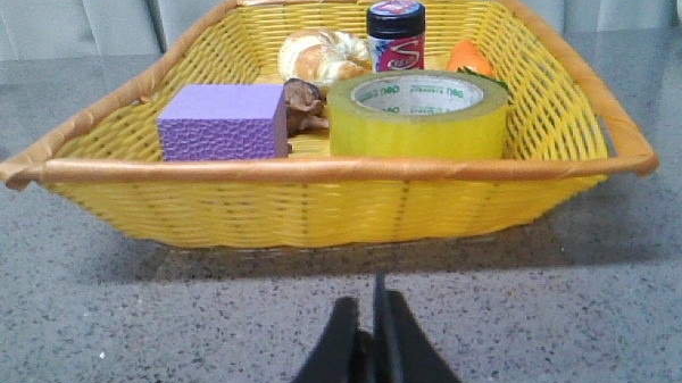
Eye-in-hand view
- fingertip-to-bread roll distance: 16 inches
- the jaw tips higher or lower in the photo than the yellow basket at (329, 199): lower
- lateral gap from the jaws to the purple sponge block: left 3 inches
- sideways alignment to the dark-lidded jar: right 1 inch
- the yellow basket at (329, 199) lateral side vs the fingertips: left
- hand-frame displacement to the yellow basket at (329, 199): left 1 inch, then down 1 inch, then forward 6 inches
